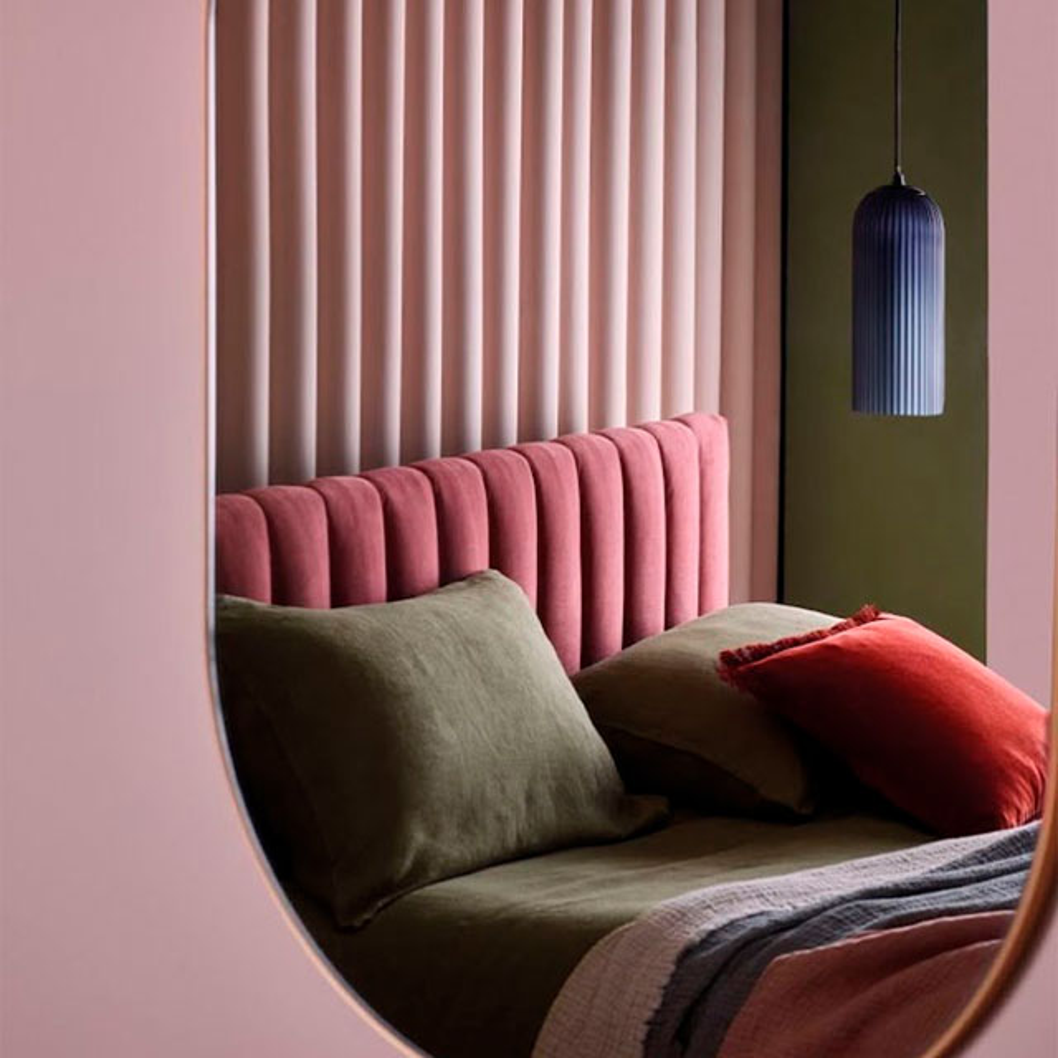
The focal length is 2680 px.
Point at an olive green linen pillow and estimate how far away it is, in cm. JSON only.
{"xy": [412, 741], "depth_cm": 439.9}
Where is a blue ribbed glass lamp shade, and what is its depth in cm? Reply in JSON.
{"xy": [898, 303], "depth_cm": 388.5}
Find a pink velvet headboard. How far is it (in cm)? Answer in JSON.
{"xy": [509, 518], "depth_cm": 445.6}
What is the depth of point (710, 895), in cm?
401.4
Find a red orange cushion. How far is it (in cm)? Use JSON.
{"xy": [908, 719], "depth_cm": 393.1}
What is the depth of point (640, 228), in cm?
431.0
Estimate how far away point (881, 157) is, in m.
3.90
